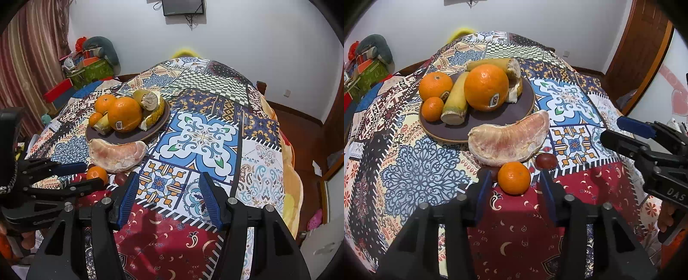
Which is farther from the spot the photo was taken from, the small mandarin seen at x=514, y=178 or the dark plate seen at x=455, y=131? The dark plate
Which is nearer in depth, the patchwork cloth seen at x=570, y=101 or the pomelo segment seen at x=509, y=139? The pomelo segment
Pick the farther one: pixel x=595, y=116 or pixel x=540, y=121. Pixel x=595, y=116
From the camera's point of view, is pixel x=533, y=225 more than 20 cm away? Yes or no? No
